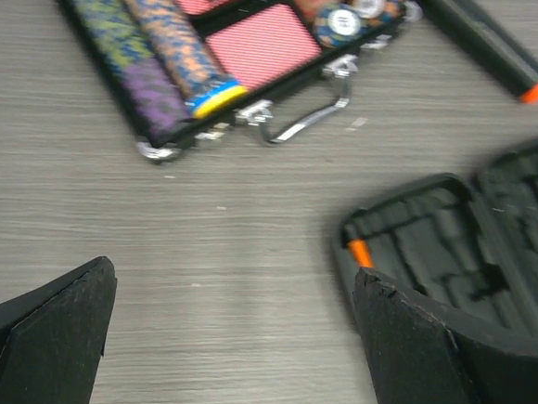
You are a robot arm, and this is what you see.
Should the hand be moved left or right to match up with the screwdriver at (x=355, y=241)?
right

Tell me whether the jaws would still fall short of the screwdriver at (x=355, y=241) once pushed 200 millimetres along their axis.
no

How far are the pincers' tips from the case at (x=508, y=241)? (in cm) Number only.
31.5

